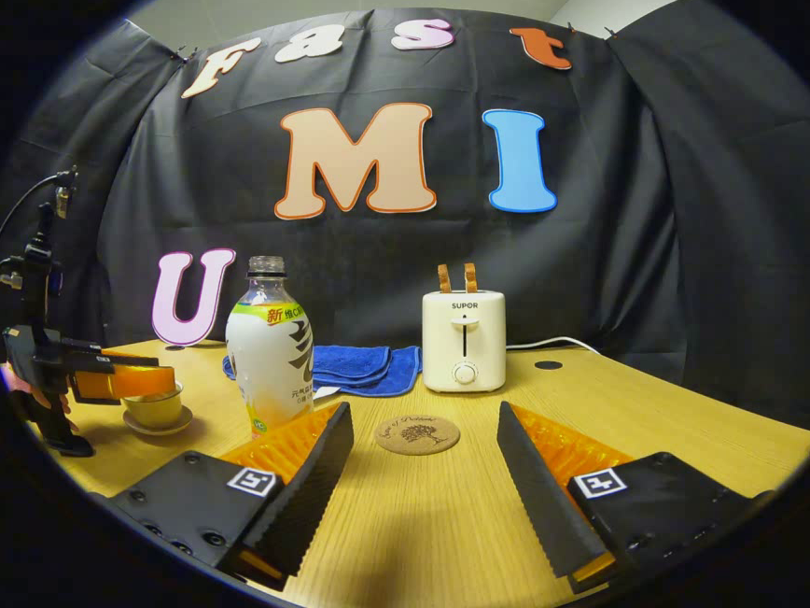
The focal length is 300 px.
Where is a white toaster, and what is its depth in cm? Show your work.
Position in the image: (462, 315)
Edges: (423, 341), (505, 341)
Size in the image = 505 - 423 = 82 px
Actual size ≈ 11.8 cm
Depth = focal length × actual size / size in the image = 300 × 11.8 / 82 = 43.2 cm
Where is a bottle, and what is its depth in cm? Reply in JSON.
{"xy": [271, 338], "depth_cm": 15.8}
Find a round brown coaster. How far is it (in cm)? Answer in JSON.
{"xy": [416, 433], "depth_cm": 28.4}
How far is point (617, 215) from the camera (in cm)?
60.8
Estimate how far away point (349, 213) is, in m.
0.61
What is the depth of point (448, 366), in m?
0.41
